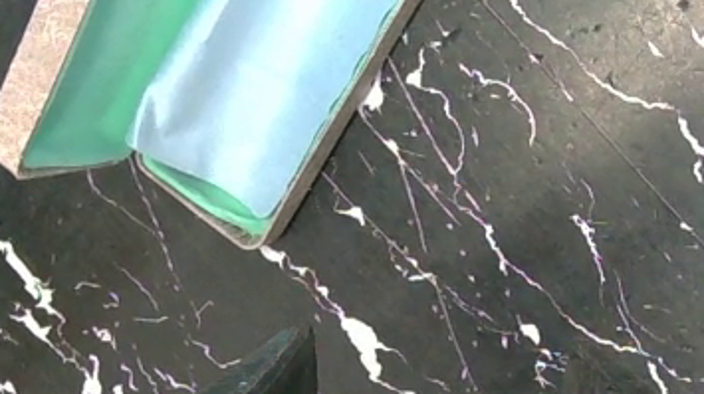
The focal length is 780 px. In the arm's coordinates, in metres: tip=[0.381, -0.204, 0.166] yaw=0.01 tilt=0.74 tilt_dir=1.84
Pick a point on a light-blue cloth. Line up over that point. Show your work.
Light-blue cloth: at (248, 86)
Where the gripper would land: (528, 240)
Gap right in the image ≈ -0.105 m
Gap up in the image ≈ 0.057 m
Image right, in the arm's axes = (cos(yaw), sin(yaw)) = (cos(0.01), sin(0.01)) = (1.000, 0.010)
Image up, in the arm's axes = (-sin(yaw), cos(yaw)) = (-0.010, 1.000)
Move = gap right · image right + gap up · image up = -0.105 · (1.000, 0.010) + 0.057 · (-0.010, 1.000) = (-0.106, 0.056) m
New position = tip + move = (0.381, -0.204) + (-0.106, 0.056) = (0.275, -0.148) m
Distance to move = √((-0.106)² + 0.056²) = 0.120 m
Already lined up (within 0.02 m)? 0.120 ≥ 0.02, so no
